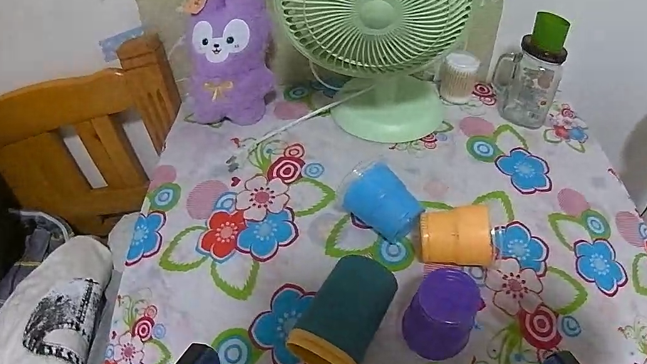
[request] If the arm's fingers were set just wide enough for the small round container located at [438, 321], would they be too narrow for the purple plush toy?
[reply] Yes.
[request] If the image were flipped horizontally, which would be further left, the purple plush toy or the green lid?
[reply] The green lid.
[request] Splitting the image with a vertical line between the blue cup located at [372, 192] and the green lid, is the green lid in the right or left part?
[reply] Right.
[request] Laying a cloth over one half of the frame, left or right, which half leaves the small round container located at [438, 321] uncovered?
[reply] Left.
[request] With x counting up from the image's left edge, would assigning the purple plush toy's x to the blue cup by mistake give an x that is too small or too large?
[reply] Too small.
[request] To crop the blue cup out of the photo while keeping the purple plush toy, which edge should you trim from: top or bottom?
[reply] Bottom.
